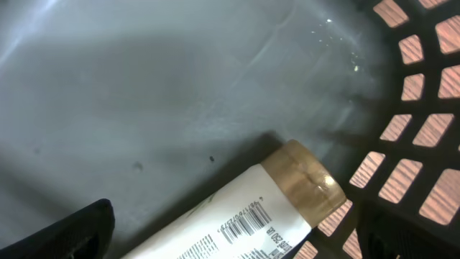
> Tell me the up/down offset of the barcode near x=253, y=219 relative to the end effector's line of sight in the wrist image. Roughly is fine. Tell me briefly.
Target offset 21 mm down.
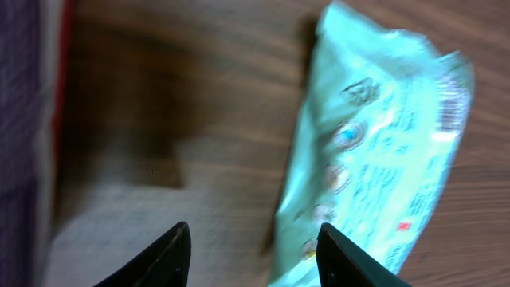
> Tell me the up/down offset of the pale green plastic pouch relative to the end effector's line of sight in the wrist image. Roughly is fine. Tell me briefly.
Target offset 35 mm up.
